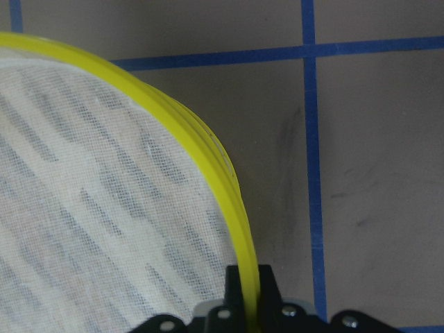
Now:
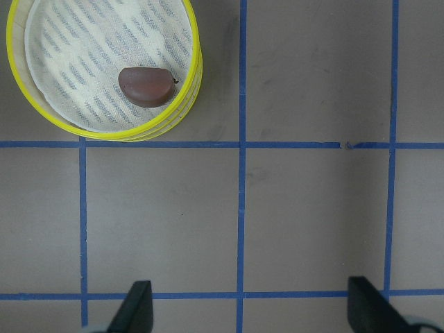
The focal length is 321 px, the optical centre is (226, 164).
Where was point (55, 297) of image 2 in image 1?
out of view
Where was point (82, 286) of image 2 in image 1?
out of view
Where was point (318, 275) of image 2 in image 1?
out of view
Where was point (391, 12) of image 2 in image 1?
out of view
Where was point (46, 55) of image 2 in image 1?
out of view
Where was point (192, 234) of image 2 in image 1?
out of view
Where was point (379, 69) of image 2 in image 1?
out of view
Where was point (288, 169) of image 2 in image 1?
out of view
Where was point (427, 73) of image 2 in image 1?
out of view
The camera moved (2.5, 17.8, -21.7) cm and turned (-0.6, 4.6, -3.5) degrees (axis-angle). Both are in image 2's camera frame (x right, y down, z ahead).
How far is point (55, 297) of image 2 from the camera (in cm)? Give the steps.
Same point in image 1: out of view, so can't triangulate
Depth ≈ 50.0 cm
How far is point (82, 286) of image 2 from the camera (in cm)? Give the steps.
Same point in image 1: out of view, so can't triangulate
Depth ≈ 50.0 cm
